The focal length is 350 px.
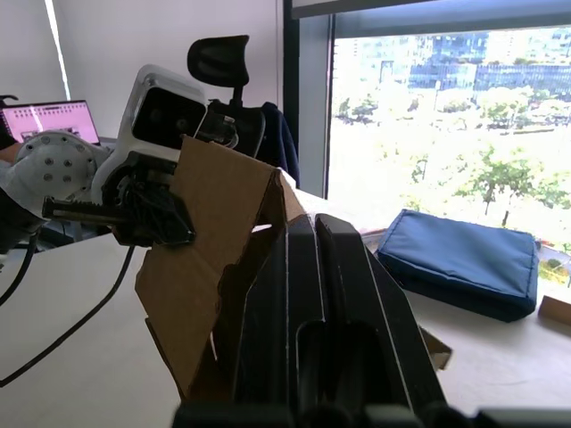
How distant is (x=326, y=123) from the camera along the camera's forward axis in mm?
1105

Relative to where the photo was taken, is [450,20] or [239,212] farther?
[450,20]

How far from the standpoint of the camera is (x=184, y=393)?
0.442 ft

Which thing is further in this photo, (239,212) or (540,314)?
(540,314)

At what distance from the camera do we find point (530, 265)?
46.4cm

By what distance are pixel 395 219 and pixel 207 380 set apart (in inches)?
20.44

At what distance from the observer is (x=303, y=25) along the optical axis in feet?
3.240

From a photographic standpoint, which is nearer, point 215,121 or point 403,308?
point 403,308

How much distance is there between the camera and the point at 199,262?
154 millimetres

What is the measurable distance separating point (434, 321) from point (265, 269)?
0.429 meters

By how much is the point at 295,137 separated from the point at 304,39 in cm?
27.7

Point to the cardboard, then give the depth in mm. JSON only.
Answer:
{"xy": [215, 251], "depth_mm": 145}

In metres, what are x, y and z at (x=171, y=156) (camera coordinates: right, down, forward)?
(-0.078, -0.039, 0.237)

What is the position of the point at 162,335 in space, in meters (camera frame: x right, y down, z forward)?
(-0.057, 0.055, 0.160)

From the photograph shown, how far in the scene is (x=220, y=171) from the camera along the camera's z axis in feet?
0.519

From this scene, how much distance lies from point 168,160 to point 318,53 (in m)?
0.923

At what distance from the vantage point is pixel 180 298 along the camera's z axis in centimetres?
15.7

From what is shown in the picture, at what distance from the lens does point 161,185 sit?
21.7cm
